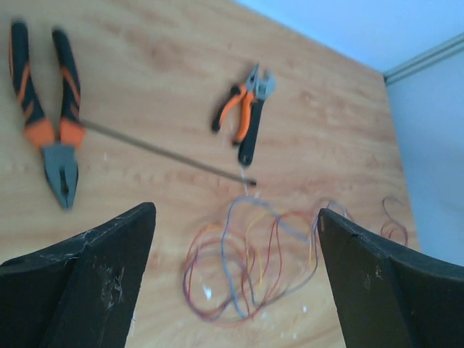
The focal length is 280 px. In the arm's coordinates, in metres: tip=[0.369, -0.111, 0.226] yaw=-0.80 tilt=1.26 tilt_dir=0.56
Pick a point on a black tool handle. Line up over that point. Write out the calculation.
Black tool handle: pixel (249, 144)
Spot straight below the gripper: (134, 242)
Gap right in the picture ≈ 0.151 m
Gap up in the picture ≈ 0.160 m
Picture right, in the arm's axes = (cos(yaw), sin(yaw)) = (cos(-0.80), sin(-0.80)) = (0.697, -0.717)
Picture up, in the arm's axes = (-sin(yaw), cos(yaw)) = (0.717, 0.697)
Move = gap right × picture right + gap up × picture up = 0.151 × (0.697, -0.717) + 0.160 × (0.717, 0.697) = (0.220, 0.003) m
Goal = tip + move = (0.369, -0.111) + (0.220, 0.003) = (0.589, -0.108) m
Length of the move = √(0.220² + 0.003²) = 0.220 m
Already lined up (within 0.02 m)? 0.220 ≥ 0.02, so no
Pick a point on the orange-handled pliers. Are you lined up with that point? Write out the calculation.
Orange-handled pliers: pixel (242, 93)
Spot straight below the gripper: (134, 242)
Gap right in the picture ≈ 0.127 m
Gap up in the picture ≈ 0.234 m
Picture right, in the arm's axes = (cos(yaw), sin(yaw)) = (cos(-0.80), sin(-0.80)) = (0.697, -0.717)
Picture up, in the arm's axes = (-sin(yaw), cos(yaw)) = (0.717, 0.697)
Move = gap right × picture right + gap up × picture up = 0.127 × (0.697, -0.717) + 0.234 × (0.717, 0.697) = (0.256, 0.072) m
Goal = tip + move = (0.369, -0.111) + (0.256, 0.072) = (0.625, -0.039) m
Length of the move = √(0.256² + 0.072²) = 0.266 m
Lined up (within 0.02 m)? 0.266 ≥ 0.02, so no
